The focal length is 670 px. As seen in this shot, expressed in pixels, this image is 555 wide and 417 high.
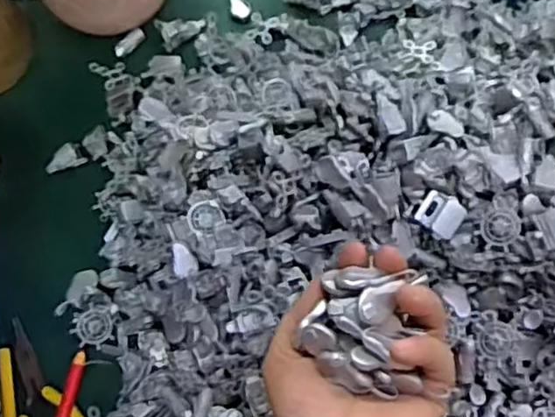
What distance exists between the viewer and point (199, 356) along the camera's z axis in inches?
17.53

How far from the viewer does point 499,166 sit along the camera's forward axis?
0.449 meters

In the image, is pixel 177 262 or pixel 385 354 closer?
pixel 385 354

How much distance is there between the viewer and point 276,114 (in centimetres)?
49.1

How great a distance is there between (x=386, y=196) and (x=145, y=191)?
176 millimetres

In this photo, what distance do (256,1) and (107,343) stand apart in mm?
348

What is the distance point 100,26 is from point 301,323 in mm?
384

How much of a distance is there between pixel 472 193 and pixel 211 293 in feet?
0.629

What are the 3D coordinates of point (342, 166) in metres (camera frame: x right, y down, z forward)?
(0.045, -0.027, 0.465)

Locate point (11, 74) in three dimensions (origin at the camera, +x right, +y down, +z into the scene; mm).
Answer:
(-227, -112, 604)

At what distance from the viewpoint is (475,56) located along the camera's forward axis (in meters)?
0.533

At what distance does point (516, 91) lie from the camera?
0.492 metres

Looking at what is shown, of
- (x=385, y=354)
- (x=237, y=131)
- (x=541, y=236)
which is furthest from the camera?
(x=237, y=131)

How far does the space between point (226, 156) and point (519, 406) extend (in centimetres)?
26.7

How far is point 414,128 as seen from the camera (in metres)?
0.481

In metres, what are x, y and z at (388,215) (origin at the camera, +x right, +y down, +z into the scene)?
(0.075, 0.006, 0.455)

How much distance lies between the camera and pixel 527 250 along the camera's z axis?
0.441 m

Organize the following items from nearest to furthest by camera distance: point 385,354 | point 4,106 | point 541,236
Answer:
point 385,354 → point 541,236 → point 4,106

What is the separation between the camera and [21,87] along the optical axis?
0.611 meters

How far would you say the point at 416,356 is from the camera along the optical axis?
303 mm

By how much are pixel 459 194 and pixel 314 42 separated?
0.211 metres

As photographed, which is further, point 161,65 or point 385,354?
point 161,65

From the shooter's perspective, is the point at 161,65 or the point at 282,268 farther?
the point at 161,65
